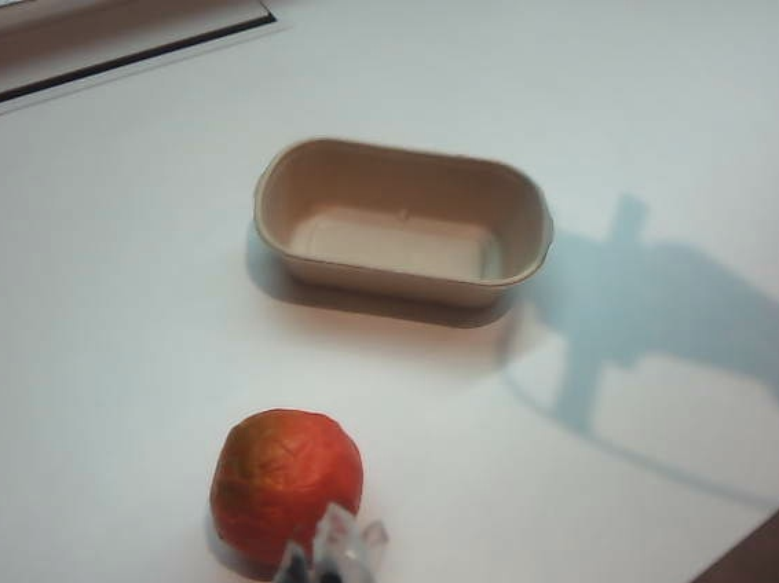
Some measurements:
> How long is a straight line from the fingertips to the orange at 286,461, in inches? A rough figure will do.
7
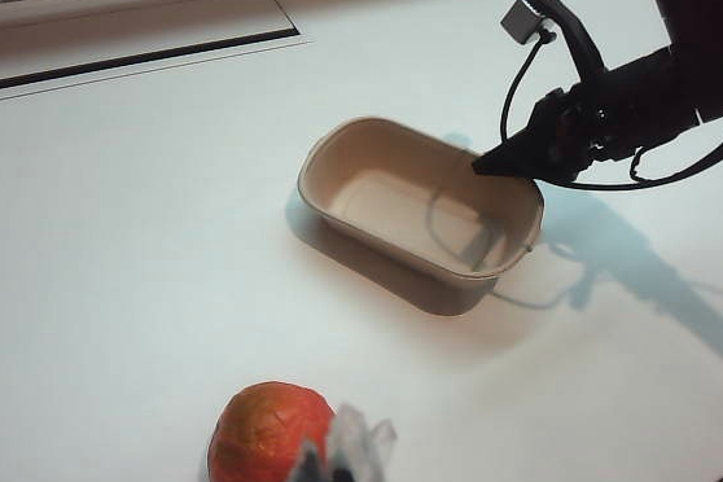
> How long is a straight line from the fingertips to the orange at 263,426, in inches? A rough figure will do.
9
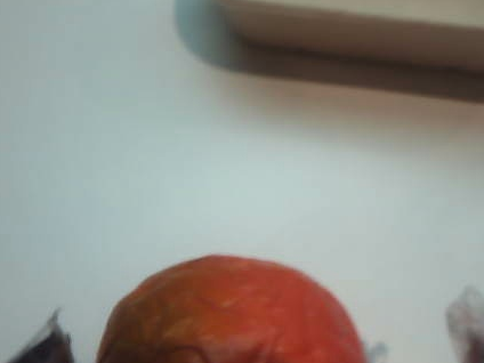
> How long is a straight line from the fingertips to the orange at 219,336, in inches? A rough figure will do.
1
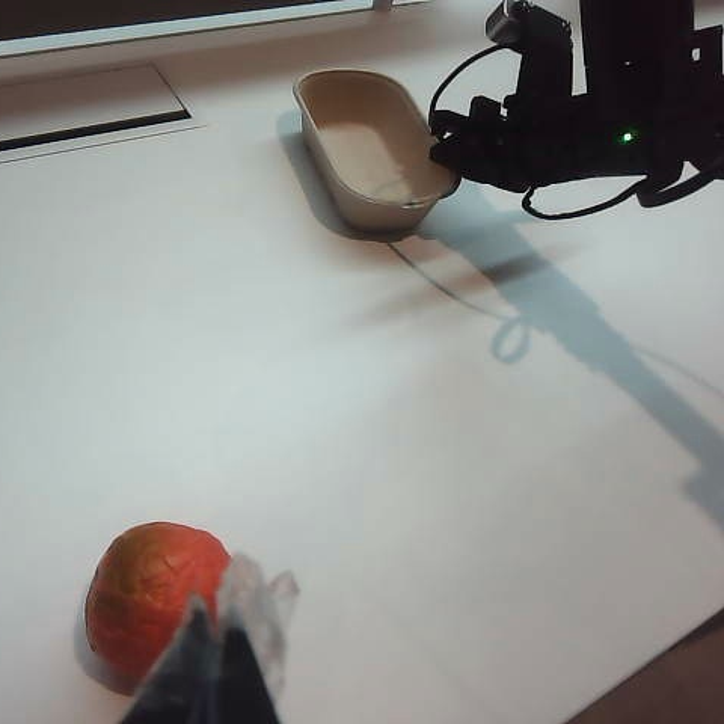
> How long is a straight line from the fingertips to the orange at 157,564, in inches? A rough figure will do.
9
